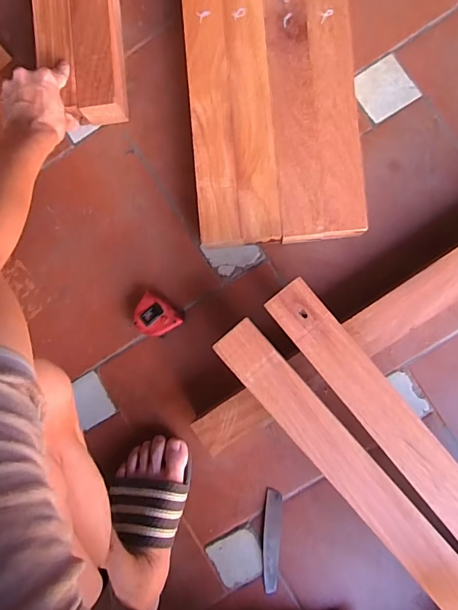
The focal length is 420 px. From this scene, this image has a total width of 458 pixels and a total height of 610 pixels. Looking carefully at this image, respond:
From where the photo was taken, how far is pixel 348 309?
0.61 metres

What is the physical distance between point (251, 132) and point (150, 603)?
0.61 metres

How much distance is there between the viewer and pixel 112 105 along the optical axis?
1.932 ft

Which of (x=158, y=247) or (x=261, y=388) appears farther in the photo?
(x=158, y=247)

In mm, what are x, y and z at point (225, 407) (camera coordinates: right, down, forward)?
(-5, 134, 550)

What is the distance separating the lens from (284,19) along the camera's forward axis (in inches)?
21.96

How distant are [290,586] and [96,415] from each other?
362 mm

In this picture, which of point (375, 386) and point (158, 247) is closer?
point (375, 386)

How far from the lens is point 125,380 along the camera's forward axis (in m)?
0.62

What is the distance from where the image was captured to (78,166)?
2.091 feet

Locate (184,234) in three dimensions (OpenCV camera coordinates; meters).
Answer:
(-0.066, -0.104, 0.619)

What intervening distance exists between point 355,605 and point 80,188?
711 mm

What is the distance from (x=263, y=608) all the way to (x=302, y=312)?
42.9cm

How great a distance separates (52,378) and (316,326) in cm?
29.5

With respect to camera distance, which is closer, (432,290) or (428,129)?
(432,290)

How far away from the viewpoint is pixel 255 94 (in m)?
0.56

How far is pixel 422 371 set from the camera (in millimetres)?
580

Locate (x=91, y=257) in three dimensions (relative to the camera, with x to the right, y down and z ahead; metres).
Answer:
(-0.204, -0.071, 0.626)

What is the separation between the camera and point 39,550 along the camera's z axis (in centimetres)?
16.1

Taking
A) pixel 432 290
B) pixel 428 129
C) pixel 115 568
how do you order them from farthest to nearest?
pixel 428 129 > pixel 432 290 > pixel 115 568

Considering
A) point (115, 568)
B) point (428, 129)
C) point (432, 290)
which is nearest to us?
point (115, 568)

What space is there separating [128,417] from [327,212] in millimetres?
404

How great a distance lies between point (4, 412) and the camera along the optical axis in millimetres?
210
